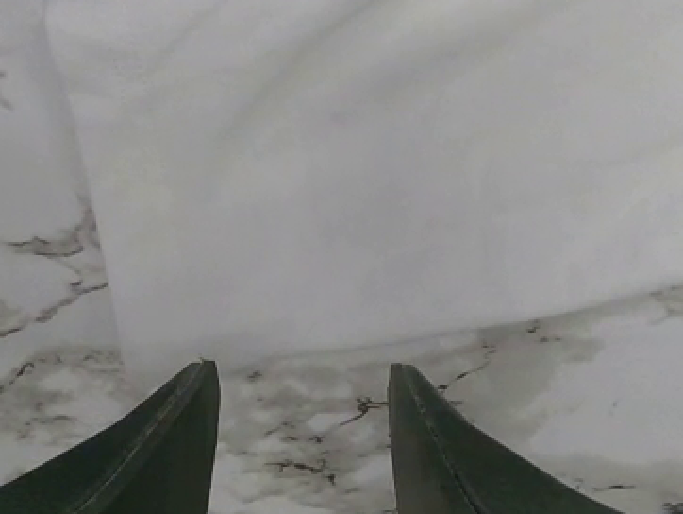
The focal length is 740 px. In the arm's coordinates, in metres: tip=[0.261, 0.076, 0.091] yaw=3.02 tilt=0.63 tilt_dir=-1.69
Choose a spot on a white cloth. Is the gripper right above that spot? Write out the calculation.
White cloth: pixel (506, 74)
Going straight down, the gripper lands at: (310, 286)
Gap right in the image ≈ 0.056 m
Gap up in the image ≈ 0.061 m
Image right, in the arm's axes = (cos(yaw), sin(yaw)) = (cos(3.02), sin(3.02)) = (-0.993, 0.121)
Image up, in the arm's axes = (-sin(yaw), cos(yaw)) = (-0.121, -0.993)
Move = gap right * image right + gap up * image up = 0.056 * (-0.993, 0.121) + 0.061 * (-0.121, -0.993) = (-0.063, -0.054) m
Goal = tip + move = (0.261, 0.076) + (-0.063, -0.054) = (0.198, 0.022) m
Distance to move = sqrt((-0.063)^2 + (-0.054)^2) = 0.083 m
Lined up (within 0.02 m)? 0.083 >= 0.02, so no
